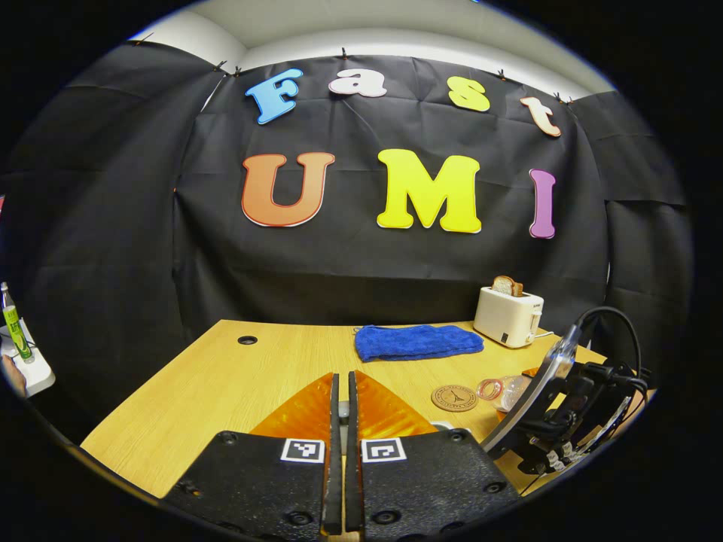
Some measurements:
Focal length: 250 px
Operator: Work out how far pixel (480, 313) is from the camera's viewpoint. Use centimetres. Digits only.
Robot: 70.1
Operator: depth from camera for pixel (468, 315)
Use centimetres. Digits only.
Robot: 76.5
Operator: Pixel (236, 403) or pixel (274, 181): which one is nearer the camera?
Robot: pixel (236, 403)
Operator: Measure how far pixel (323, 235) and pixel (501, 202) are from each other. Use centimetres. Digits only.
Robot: 61.2
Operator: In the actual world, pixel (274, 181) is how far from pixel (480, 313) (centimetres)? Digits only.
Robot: 81.7
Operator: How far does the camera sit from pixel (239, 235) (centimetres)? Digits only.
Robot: 66.6
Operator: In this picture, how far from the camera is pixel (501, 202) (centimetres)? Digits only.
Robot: 69.5
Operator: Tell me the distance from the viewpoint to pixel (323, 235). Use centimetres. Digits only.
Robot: 69.5
